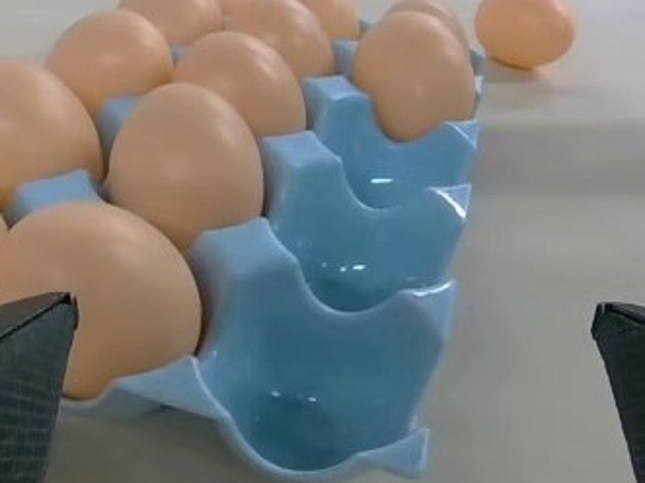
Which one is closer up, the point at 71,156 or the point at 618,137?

The point at 71,156.

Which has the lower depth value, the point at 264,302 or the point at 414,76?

The point at 264,302.

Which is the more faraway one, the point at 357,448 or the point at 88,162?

The point at 88,162.

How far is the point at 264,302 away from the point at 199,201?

3.3 cm.

